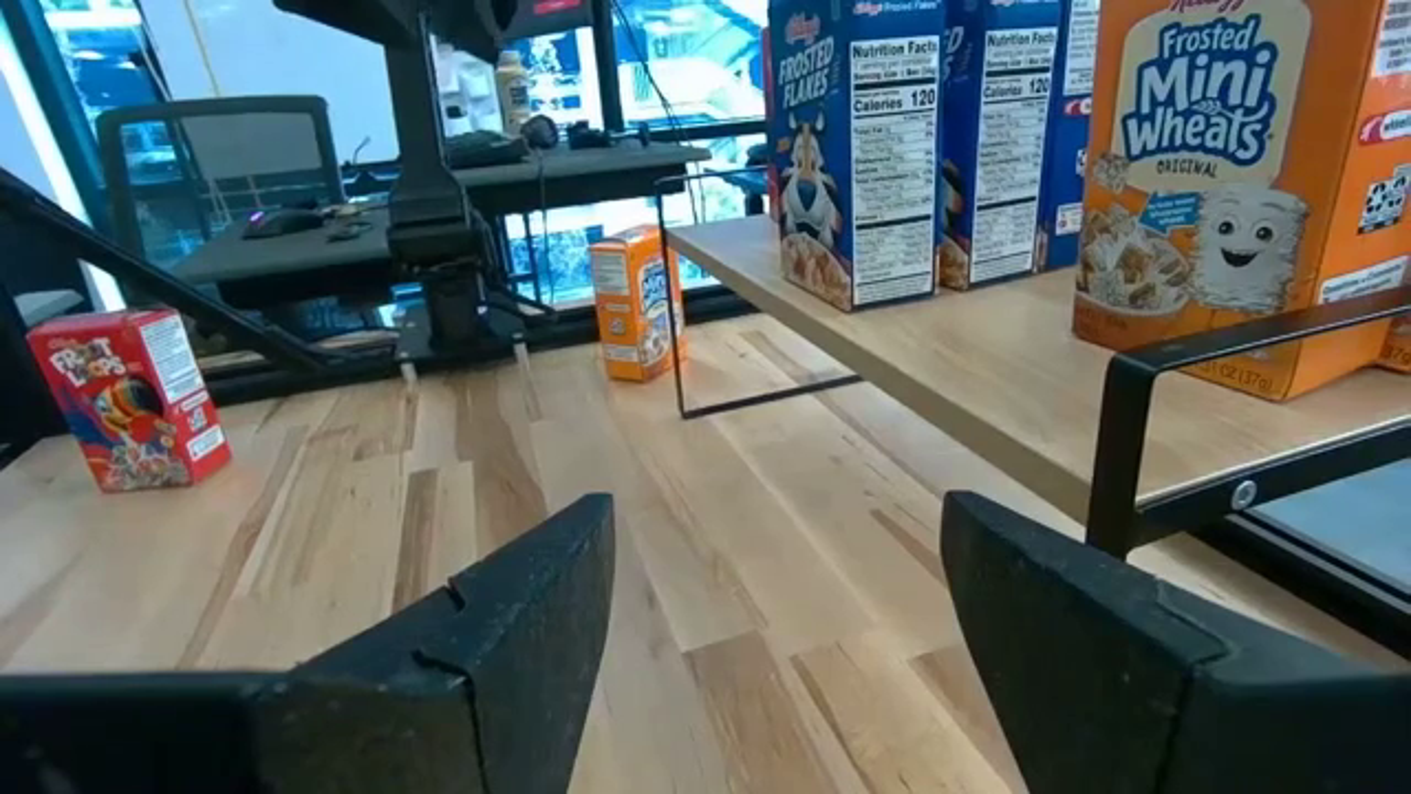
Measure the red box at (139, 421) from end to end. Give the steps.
Actual span ≈ 12.7 cm
Opposite edges: (99, 316), (165, 486)
Apparent span = √((165 − 99)² + (486 − 316)²) = 182 px
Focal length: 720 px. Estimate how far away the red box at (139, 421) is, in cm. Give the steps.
Depth = focal length × actual span ÷ apparent span = 720 × 12.7 ÷ 182 = 50.2 cm
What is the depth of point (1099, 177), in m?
0.227
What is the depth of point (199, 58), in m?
2.454
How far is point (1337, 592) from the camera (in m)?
0.322
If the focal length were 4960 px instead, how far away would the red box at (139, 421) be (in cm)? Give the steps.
Depth = focal length × actual span ÷ apparent span = 4960 × 12.7 ÷ 182 = 346.1 cm
